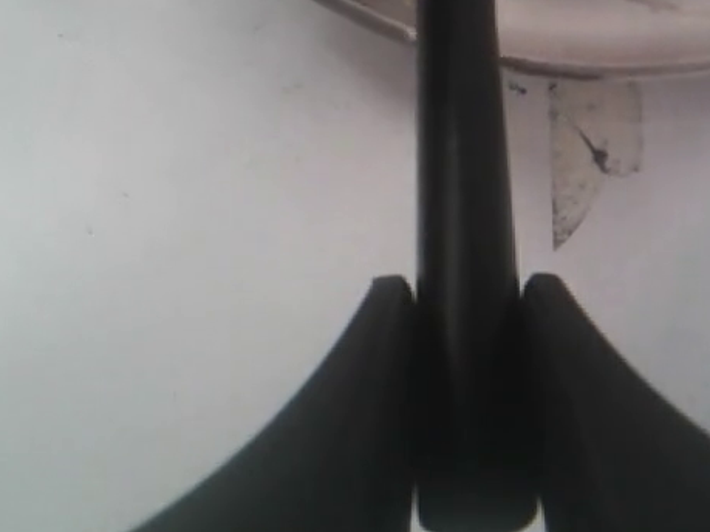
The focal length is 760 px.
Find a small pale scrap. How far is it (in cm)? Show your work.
Position in the image: (596, 116)
Endpoints: (552, 164), (641, 162)
Apparent size = sqrt((641 - 552)^2 + (164 - 162)^2) = 89 px
Actual size ≈ 1.9 cm
Depth = focal length * actual size / apparent size = 760 * 1.9 / 89 = 16.2 cm
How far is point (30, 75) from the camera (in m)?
0.187
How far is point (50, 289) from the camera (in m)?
0.185
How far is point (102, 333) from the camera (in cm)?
18.2
